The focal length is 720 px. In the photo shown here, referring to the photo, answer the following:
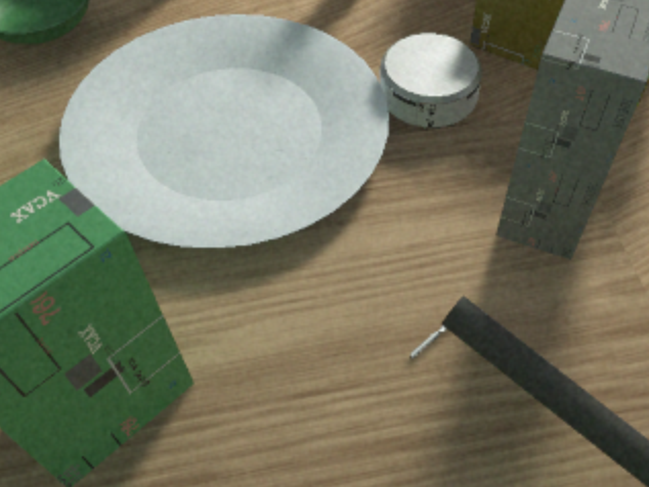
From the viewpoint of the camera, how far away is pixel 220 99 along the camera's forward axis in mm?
628

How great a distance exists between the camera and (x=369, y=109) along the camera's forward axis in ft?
1.964

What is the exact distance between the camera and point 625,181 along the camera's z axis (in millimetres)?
563

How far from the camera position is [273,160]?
23.01 inches

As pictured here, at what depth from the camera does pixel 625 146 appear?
1.920ft

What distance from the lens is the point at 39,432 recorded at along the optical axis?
38.5 centimetres

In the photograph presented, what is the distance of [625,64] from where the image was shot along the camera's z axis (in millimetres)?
392
